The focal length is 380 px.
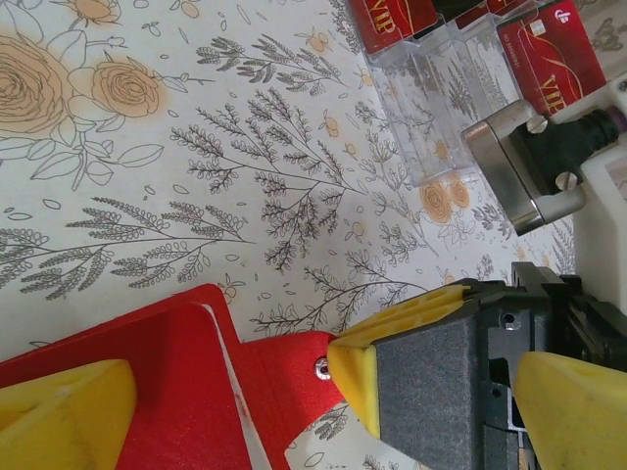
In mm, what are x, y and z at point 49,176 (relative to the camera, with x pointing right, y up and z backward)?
(-96, 21, -135)

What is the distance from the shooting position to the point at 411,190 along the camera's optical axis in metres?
0.279

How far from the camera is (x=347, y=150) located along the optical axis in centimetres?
24.4

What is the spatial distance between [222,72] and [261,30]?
0.048 metres

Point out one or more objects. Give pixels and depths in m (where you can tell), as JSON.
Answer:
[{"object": "clear rack", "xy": [441, 109]}, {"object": "red cover", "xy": [148, 383], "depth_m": 0.129}]

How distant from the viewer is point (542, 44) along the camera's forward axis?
28.0 cm

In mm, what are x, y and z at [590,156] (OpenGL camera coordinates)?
(79, 23, -109)

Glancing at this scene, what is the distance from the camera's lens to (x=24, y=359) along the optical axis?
0.114m

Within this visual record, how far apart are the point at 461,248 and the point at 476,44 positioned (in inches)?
6.21

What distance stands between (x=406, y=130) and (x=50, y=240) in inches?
9.45

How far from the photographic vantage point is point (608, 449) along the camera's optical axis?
0.065m

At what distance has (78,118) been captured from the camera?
0.147 meters

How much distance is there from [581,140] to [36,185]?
0.578 feet

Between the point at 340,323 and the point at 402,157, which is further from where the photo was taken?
the point at 402,157

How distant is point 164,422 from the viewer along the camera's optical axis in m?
0.130

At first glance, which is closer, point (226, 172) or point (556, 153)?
point (556, 153)

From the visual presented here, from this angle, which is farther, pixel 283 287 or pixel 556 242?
pixel 556 242

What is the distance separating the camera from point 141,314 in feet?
0.453
